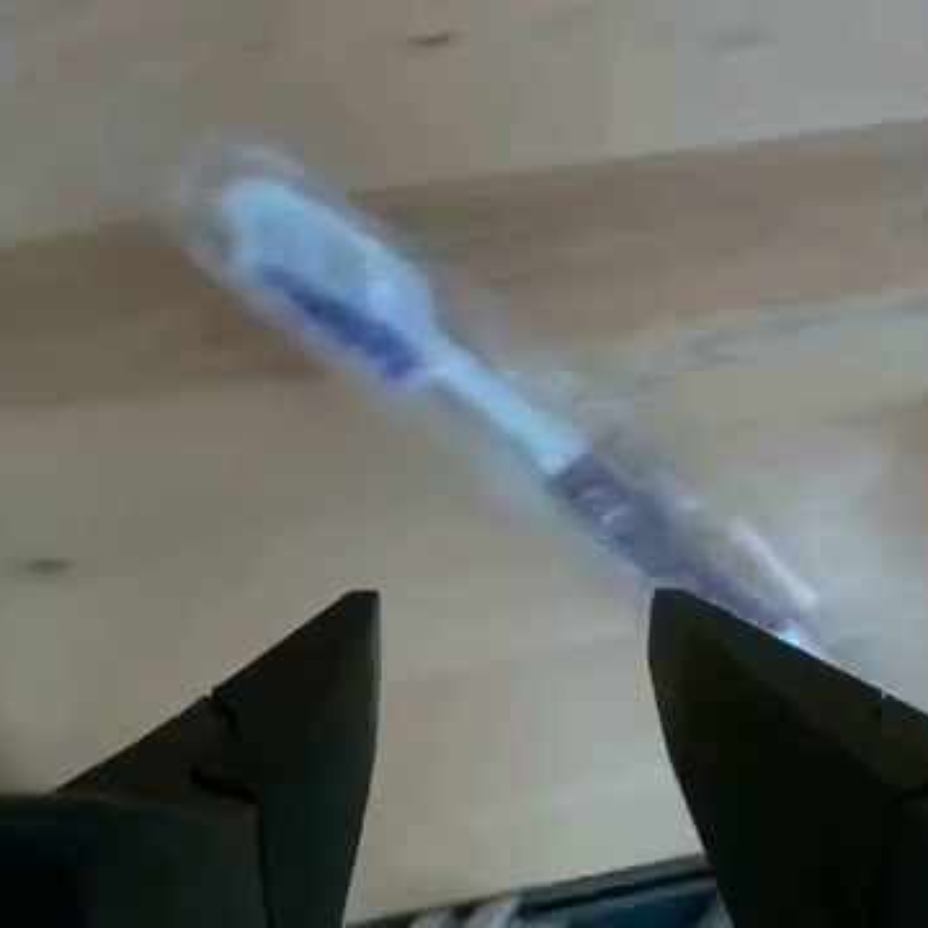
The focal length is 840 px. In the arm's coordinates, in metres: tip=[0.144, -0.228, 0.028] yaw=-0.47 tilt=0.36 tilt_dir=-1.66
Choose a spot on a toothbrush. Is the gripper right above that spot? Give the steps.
Toothbrush: at (344, 295)
Spot straight below the gripper: (467, 454)
Error right in the image ≈ -0.017 m
Error up in the image ≈ 0.029 m
Image right, in the arm's axes = (cos(yaw), sin(yaw)) = (cos(-0.47), sin(-0.47)) = (0.892, -0.453)
Image up, in the arm's axes = (-sin(yaw), cos(yaw)) = (0.453, 0.892)
Move = error right × image right + error up × image up = -0.017 × (0.892, -0.453) + 0.029 × (0.453, 0.892) = (-0.002, 0.034) m
Target = tip + move = (0.144, -0.228) + (-0.002, 0.034) = (0.142, -0.194) m
Length of the move = √((-0.002)² + 0.034²) = 0.034 m
Lined up (within 0.02 m)? 0.034 ≥ 0.02, so no
